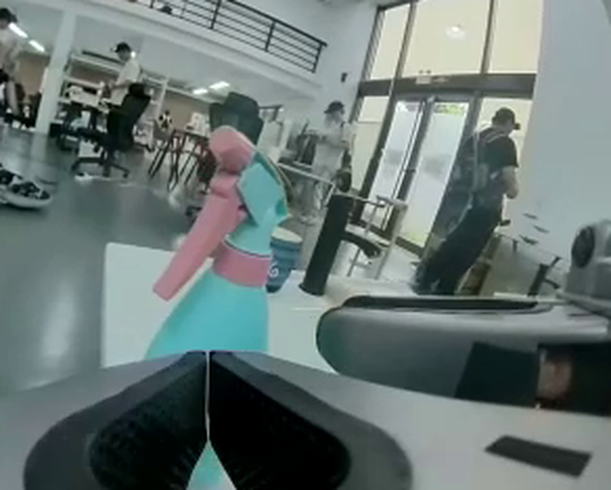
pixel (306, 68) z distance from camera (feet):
20
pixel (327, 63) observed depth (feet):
20
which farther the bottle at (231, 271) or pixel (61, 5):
pixel (61, 5)
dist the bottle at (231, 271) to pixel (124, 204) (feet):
8
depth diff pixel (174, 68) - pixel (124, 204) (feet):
8
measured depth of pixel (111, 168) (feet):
10
